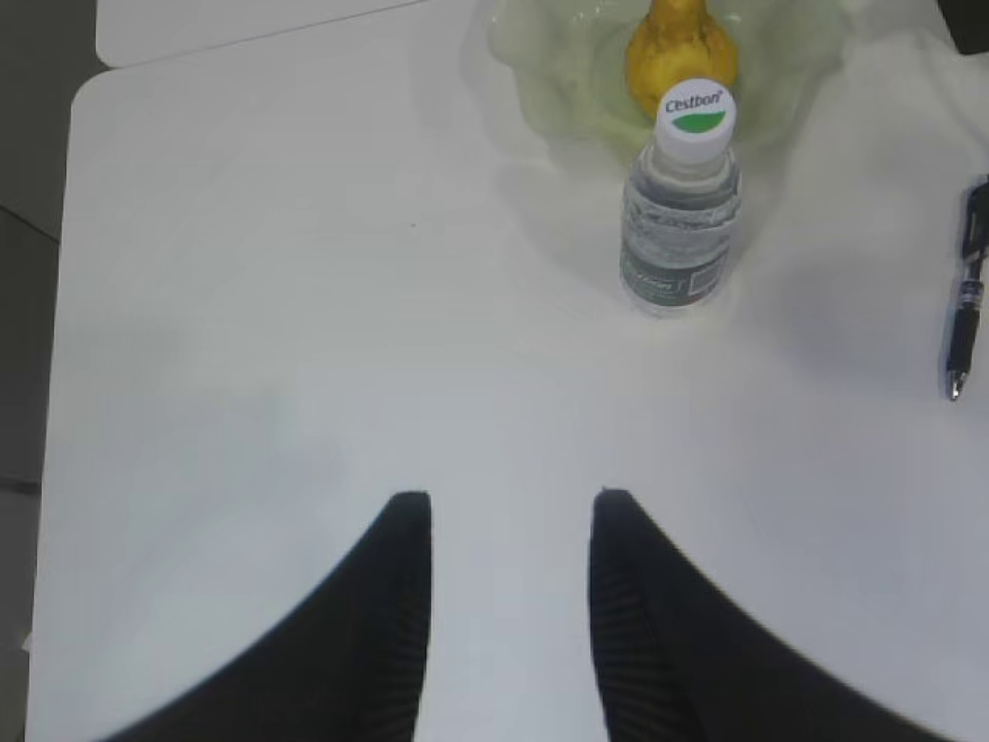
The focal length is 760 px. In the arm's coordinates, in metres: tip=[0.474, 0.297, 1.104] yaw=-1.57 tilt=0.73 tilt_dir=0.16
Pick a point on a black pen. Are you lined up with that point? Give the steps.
Black pen: at (977, 223)
Spot straight below the gripper: (580, 605)
Error right in the image ≈ 0.238 m
Error up in the image ≈ 0.215 m
Image right, in the arm's axes = (cos(yaw), sin(yaw)) = (cos(-1.57), sin(-1.57)) = (0.001, -1.000)
Image up, in the arm's axes = (-sin(yaw), cos(yaw)) = (1.000, 0.001)
Move = error right × image right + error up × image up = 0.238 × (0.001, -1.000) + 0.215 × (1.000, 0.001) = (0.215, -0.238) m
Goal = tip + move = (0.474, 0.297) + (0.215, -0.238) = (0.689, 0.059) m
Length of the move = √(0.215² + (-0.238)²) = 0.321 m
Lined up (within 0.02 m)? 0.321 ≥ 0.02, so no
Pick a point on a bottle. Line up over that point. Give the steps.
Bottle: at (682, 189)
Spot straight below the gripper: (580, 605)
Error right in the image ≈ 0.055 m
Error up in the image ≈ 0.174 m
Image right, in the arm's axes = (cos(yaw), sin(yaw)) = (cos(-1.57), sin(-1.57)) = (0.001, -1.000)
Image up, in the arm's axes = (-sin(yaw), cos(yaw)) = (1.000, 0.001)
Move = error right × image right + error up × image up = 0.055 × (0.001, -1.000) + 0.174 × (1.000, 0.001) = (0.174, -0.055) m
Goal = tip + move = (0.474, 0.297) + (0.174, -0.055) = (0.648, 0.242) m
Length of the move = √(0.174² + (-0.055)²) = 0.182 m
Already lined up (within 0.02 m)? 0.182 ≥ 0.02, so no
